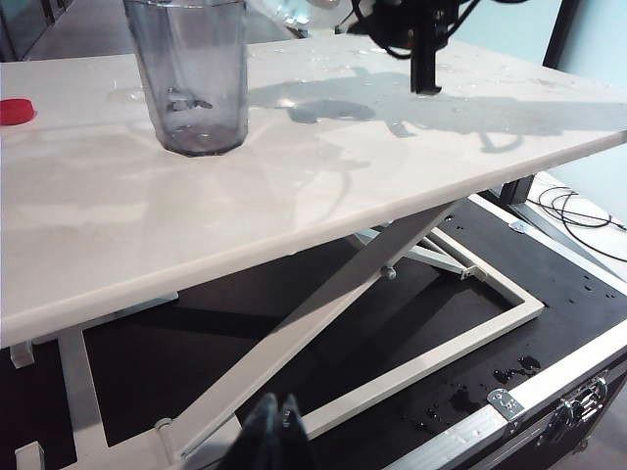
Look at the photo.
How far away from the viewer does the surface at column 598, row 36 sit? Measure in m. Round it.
1.09m
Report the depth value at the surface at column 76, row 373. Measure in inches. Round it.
22in
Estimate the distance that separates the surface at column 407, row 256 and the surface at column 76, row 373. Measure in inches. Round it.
19in
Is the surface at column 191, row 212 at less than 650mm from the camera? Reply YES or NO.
YES
